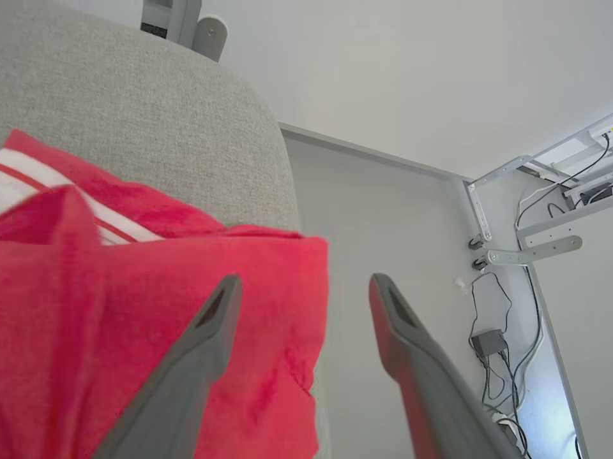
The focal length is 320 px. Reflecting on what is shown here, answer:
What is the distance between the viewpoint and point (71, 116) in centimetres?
21.4

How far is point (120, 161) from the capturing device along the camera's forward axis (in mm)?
226

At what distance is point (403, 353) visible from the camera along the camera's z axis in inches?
3.03

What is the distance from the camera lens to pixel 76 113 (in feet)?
0.709

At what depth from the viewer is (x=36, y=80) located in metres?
0.206

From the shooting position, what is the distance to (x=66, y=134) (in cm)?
21.2

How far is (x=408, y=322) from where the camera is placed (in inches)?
3.24

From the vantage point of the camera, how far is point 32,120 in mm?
204

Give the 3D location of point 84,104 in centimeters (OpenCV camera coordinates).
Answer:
(-16.0, -9.0, 21.8)

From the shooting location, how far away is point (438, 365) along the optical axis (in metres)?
0.070
